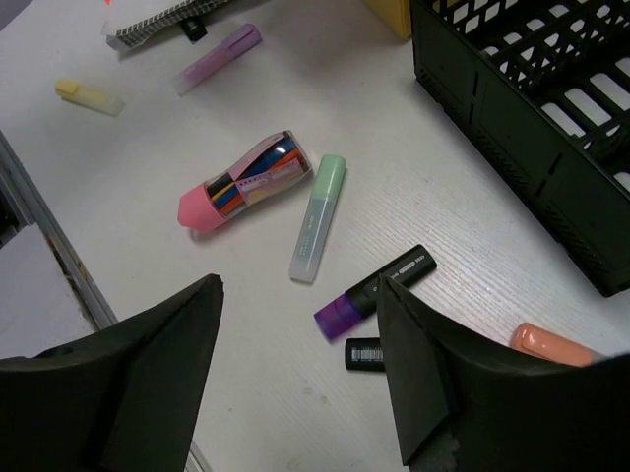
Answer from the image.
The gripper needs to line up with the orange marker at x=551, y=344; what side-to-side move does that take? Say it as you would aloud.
Seventeen centimetres to the right.

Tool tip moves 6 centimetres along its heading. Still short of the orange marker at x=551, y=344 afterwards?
No.

